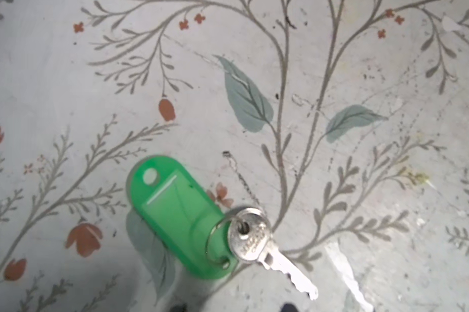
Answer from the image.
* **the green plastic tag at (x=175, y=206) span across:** 2.2 cm.
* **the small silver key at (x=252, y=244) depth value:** 12.9 cm.
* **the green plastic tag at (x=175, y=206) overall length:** 5.0 cm.
